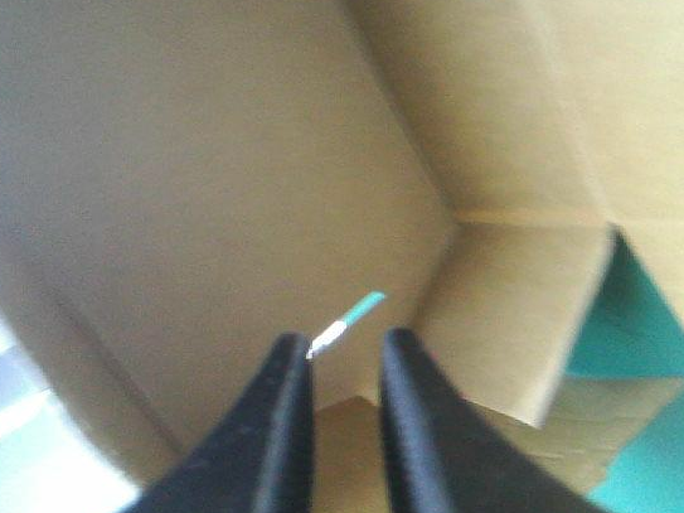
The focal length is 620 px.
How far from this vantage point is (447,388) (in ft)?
0.31

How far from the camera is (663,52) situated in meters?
0.21

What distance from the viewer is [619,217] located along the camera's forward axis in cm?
27.0

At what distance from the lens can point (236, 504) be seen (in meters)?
0.07

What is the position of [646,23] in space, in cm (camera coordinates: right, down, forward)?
(10.7, -8.2, 21.5)

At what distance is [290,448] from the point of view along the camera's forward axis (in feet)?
0.28

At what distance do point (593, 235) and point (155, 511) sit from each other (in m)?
0.26

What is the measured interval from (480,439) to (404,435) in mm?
11

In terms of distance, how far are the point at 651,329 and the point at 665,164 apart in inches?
3.35

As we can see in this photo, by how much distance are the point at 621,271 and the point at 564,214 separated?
3.6 centimetres

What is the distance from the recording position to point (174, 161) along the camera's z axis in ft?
0.71

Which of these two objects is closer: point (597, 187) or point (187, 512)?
point (187, 512)

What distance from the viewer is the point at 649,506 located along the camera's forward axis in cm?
35.5

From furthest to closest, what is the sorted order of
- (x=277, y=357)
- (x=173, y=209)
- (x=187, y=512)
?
(x=173, y=209), (x=277, y=357), (x=187, y=512)

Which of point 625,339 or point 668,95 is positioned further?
point 625,339

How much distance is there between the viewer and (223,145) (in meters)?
0.23

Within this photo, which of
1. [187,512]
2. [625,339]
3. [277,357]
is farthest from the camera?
[625,339]

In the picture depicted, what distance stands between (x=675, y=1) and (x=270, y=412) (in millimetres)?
196

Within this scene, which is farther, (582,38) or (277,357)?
(582,38)

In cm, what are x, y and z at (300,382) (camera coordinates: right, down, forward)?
(-0.6, 1.9, 9.8)

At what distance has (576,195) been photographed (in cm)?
28.9

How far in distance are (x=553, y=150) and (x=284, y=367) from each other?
0.738 feet

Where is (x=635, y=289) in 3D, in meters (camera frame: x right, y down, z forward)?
(0.130, 0.014, 0.282)
